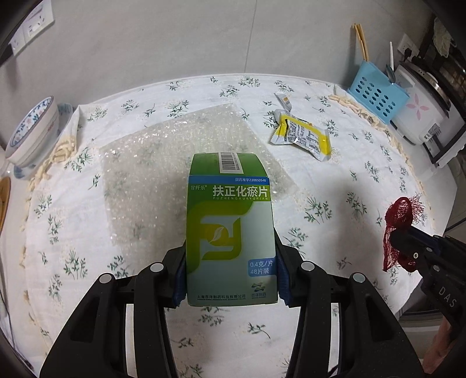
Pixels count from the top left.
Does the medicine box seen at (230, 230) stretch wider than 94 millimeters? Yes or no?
No
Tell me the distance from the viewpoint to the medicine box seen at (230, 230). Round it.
9 centimeters
